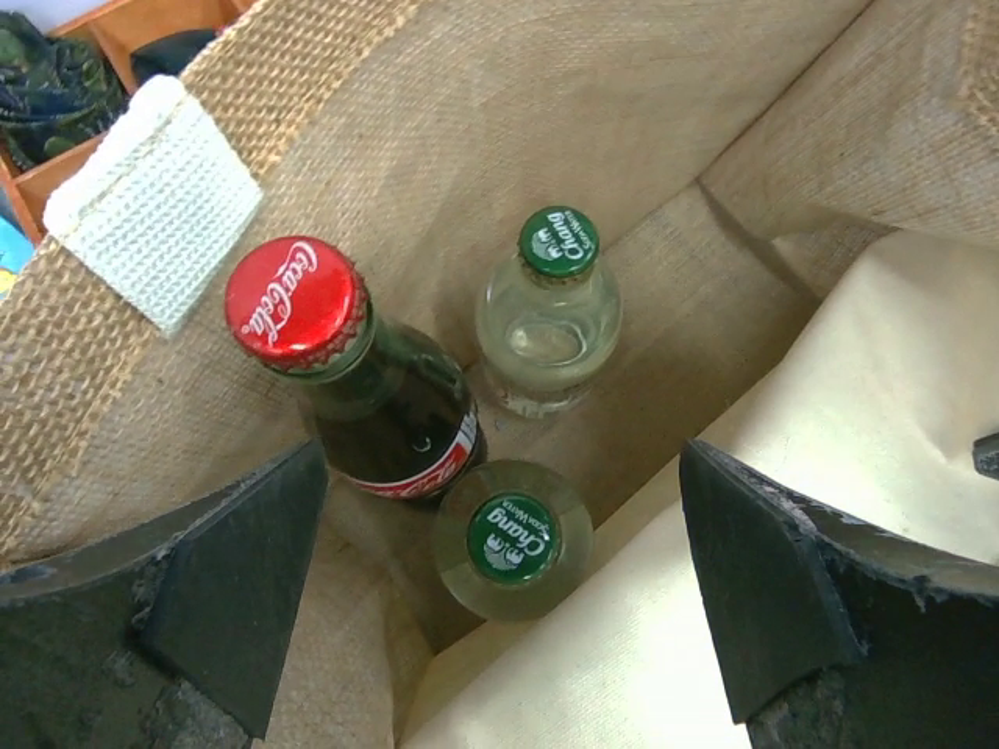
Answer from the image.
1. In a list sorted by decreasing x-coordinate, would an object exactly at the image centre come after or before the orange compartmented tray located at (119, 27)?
before
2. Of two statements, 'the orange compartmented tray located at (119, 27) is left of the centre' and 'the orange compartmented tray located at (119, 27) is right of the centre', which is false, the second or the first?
the second
